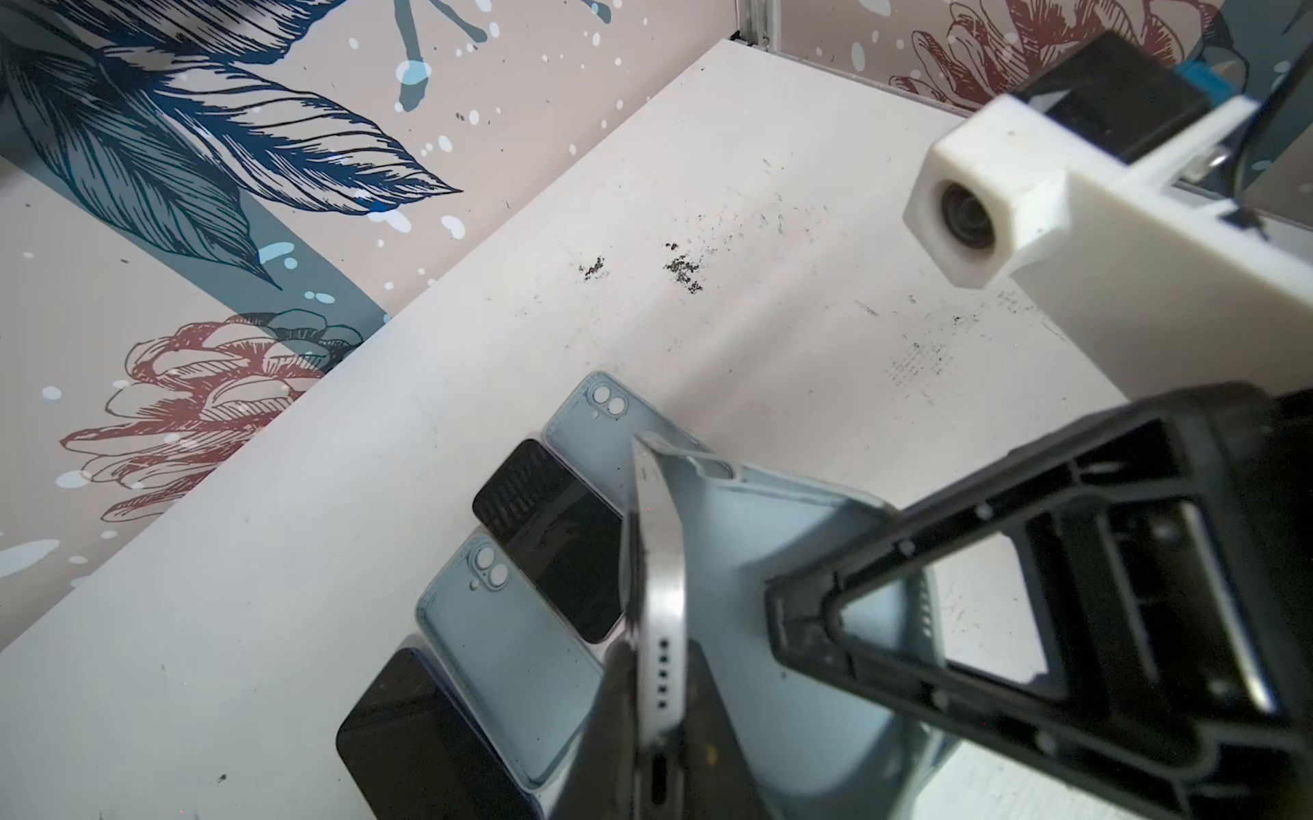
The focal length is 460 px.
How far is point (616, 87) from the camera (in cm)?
54.6
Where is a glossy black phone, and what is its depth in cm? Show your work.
Pixel: (554, 525)
Edge pixels: (525, 574), (604, 501)
Span in the image = √((604 − 525)² + (574 − 501)²) = 108 px
Real span ≈ 7.3 cm
Depth = focal length × real span / span in the image = 460 × 7.3 / 108 = 31.1 cm
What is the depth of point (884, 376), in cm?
34.1
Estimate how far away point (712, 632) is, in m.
0.104
